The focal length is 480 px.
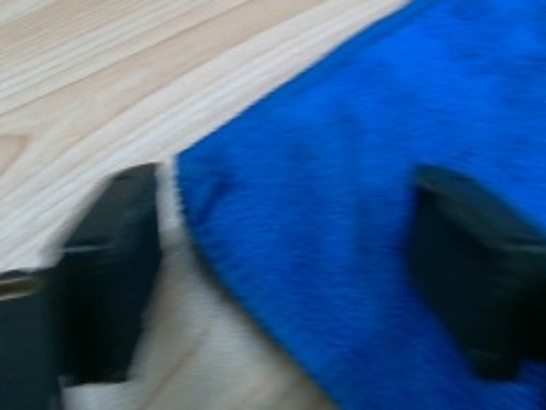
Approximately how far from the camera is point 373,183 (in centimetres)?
10.3

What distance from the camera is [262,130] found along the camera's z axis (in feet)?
0.35

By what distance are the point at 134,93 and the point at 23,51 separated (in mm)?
36

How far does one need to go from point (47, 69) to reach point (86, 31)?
0.02 m

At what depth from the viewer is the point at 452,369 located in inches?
3.38

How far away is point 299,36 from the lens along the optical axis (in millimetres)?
140

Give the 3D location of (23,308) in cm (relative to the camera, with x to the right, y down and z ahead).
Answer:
(-3.4, 1.4, 6.2)

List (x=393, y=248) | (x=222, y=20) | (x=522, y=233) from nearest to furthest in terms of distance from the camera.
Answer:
(x=522, y=233), (x=393, y=248), (x=222, y=20)

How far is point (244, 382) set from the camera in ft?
0.31

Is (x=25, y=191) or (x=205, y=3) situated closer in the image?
(x=25, y=191)

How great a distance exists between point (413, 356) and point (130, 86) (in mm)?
97

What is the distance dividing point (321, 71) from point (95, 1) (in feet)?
0.25

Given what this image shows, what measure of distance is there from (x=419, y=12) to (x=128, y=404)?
0.413 feet

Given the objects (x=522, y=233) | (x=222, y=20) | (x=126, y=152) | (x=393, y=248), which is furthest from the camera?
(x=222, y=20)

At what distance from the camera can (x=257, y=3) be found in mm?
146

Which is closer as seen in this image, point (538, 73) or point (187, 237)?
point (187, 237)

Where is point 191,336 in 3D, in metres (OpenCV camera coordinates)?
(-0.017, 0.027, 0.098)

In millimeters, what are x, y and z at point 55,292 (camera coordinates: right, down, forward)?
(-32, 13, 67)

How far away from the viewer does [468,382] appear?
0.09m

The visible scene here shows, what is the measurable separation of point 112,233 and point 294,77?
0.07 m

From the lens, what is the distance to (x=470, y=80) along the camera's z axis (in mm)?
122

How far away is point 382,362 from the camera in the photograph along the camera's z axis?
86 millimetres

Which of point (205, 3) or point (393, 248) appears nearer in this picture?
point (393, 248)
